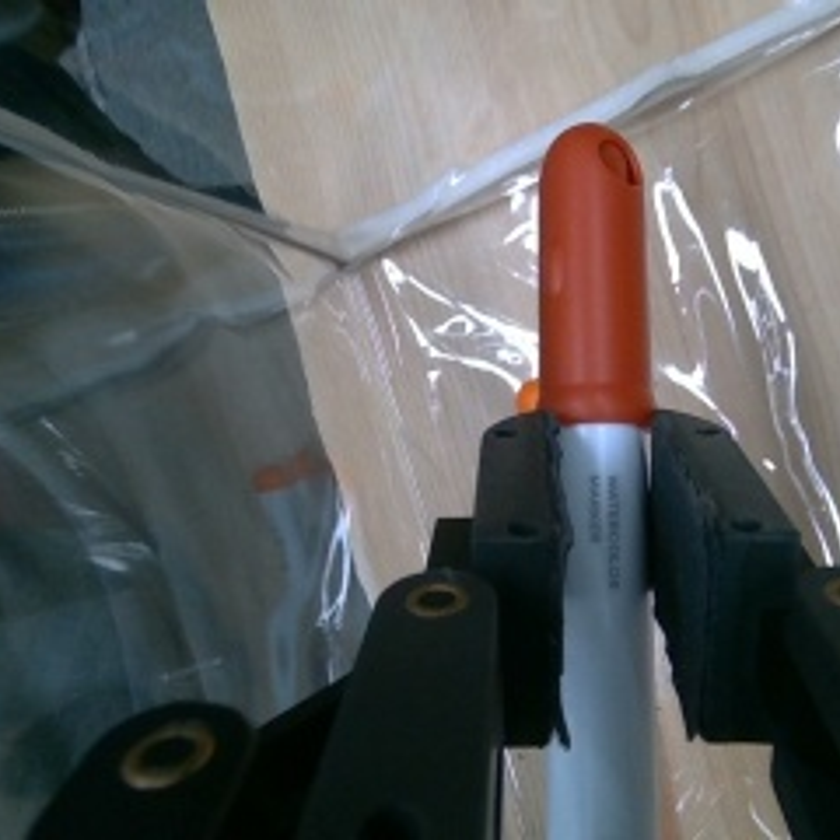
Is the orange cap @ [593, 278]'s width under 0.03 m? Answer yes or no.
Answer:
yes
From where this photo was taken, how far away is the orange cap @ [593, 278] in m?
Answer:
Depth: 0.122 m.
